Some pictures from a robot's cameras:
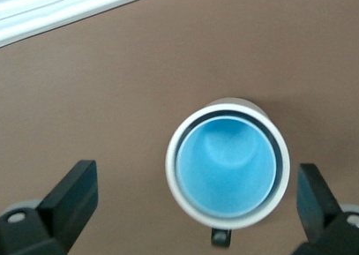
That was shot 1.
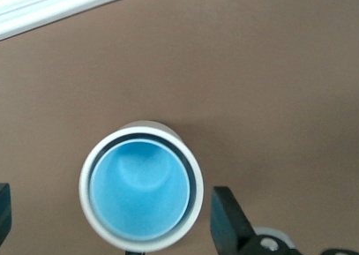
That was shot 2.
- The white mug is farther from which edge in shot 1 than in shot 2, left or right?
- left
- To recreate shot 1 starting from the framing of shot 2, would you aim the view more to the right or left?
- left
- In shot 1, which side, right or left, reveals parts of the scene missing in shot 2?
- left
